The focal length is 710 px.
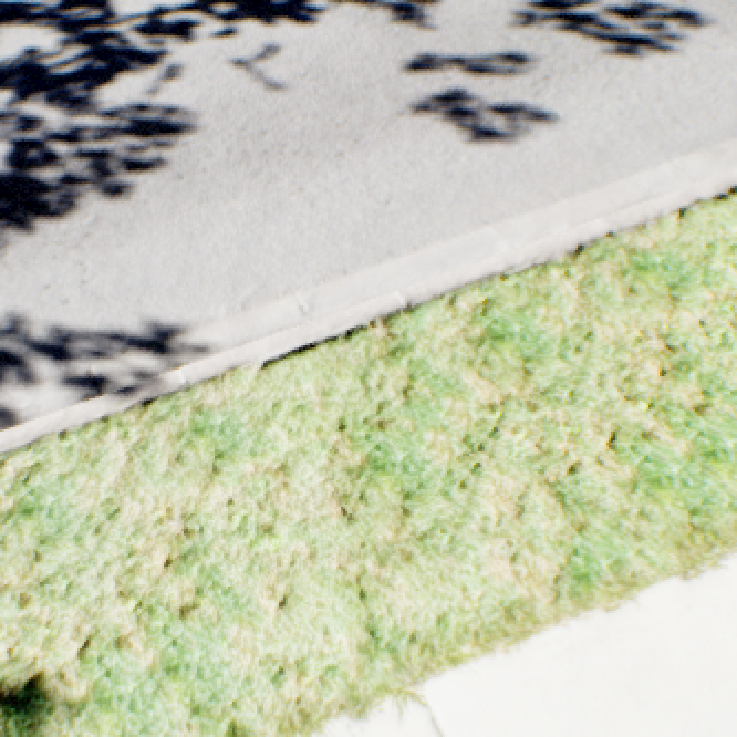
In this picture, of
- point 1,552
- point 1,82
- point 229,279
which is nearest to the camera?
point 1,552

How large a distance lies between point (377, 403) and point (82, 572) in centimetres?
172

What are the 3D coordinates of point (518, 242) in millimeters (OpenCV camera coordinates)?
(890, -752, 4783)

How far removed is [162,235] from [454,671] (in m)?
3.43

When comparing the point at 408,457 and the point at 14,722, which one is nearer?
the point at 14,722

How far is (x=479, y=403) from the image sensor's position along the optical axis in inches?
149

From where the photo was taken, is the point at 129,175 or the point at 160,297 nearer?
the point at 160,297

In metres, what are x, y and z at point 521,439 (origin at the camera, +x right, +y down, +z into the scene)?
(0.72, 0.37, 3.65)

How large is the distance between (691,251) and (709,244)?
117mm

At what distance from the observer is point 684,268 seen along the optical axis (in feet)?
14.5

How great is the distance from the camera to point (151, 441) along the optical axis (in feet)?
11.8

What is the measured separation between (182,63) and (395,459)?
178 inches

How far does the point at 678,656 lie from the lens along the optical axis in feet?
9.75

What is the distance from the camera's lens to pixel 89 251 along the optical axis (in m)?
4.77

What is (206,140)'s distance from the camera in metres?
5.58

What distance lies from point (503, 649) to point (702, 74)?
188 inches

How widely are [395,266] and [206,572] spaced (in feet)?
7.71

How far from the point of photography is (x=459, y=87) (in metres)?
5.93

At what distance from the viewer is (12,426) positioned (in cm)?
381

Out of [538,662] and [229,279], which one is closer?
[538,662]

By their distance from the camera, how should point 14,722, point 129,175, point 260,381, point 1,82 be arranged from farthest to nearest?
1. point 1,82
2. point 129,175
3. point 260,381
4. point 14,722

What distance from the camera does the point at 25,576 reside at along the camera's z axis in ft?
10.1

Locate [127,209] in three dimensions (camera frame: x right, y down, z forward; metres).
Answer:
(-1.76, -1.13, 5.06)
